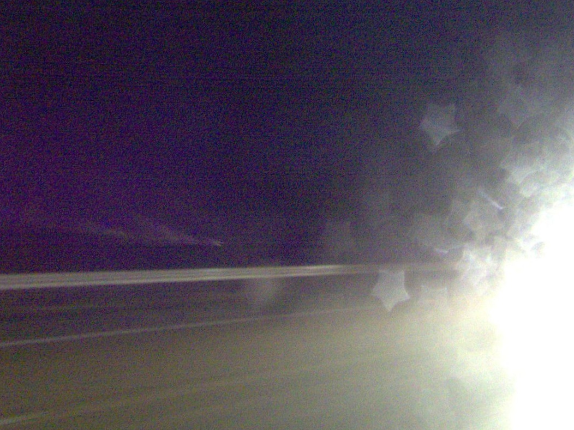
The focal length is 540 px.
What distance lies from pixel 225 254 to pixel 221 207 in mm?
3773

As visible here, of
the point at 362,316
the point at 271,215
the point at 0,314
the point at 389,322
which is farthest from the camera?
the point at 271,215

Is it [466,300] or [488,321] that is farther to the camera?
[466,300]

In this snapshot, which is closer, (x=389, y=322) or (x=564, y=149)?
(x=564, y=149)

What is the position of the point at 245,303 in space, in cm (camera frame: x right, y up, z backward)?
(-110, -230, -1470)

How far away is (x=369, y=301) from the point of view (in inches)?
515

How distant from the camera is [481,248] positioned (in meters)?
30.7

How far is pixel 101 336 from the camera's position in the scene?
8.71 metres

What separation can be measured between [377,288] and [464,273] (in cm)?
568

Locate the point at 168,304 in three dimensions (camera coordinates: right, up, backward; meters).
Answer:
(-2.78, -2.07, -13.03)

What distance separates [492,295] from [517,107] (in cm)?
1308

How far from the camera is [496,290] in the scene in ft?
53.2

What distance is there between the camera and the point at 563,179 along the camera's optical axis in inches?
112

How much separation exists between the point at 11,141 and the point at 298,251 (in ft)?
53.3

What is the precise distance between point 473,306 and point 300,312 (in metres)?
4.07

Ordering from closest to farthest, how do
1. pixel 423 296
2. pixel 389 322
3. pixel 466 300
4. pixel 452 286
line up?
pixel 389 322, pixel 466 300, pixel 423 296, pixel 452 286

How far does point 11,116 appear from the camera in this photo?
18.4 metres

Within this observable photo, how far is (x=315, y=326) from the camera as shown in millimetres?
9413

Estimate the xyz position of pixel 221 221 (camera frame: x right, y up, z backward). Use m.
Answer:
(-3.03, -0.30, -25.76)

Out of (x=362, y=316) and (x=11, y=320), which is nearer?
(x=362, y=316)

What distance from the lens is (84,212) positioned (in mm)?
18963

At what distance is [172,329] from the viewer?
9.13 meters

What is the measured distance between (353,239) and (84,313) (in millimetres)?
20364
